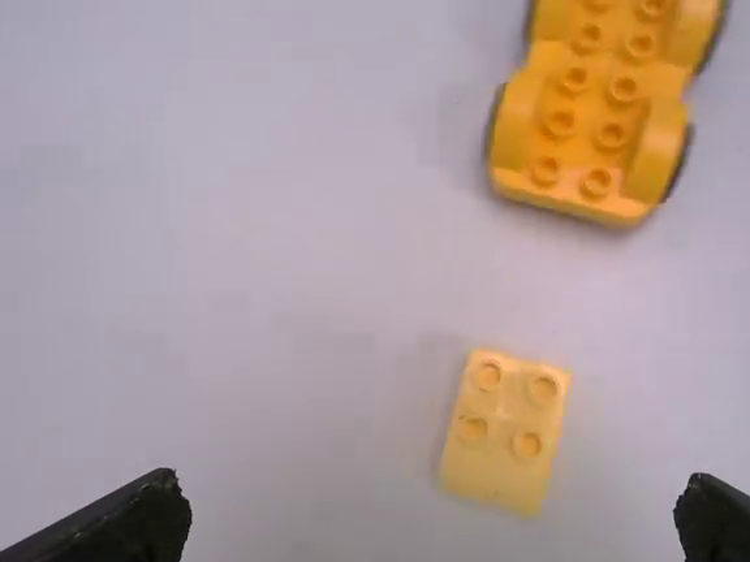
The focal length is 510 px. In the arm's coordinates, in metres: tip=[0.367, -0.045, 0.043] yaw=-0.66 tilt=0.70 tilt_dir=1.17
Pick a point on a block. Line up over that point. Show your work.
Block: at (504, 431)
Where the gripper would land: (472, 473)
Offset right in the picture: about 0.010 m
Offset up in the picture: about 0.013 m
Picture right, in the arm's axes = (cos(yaw), sin(yaw)) = (cos(-0.66), sin(-0.66)) = (0.790, -0.613)
Picture up, in the arm's axes = (-sin(yaw), cos(yaw)) = (0.613, 0.790)
Move = offset right * picture right + offset up * picture up = 0.010 * (0.790, -0.613) + 0.013 * (0.613, 0.790) = (0.016, 0.004) m
New position = tip + move = (0.367, -0.045) + (0.016, 0.004) = (0.383, -0.041) m
Distance to move = sqrt(0.016^2 + 0.004^2) = 0.016 m
Lined up before moving (within 0.02 m)? 0.016 < 0.02, so yes
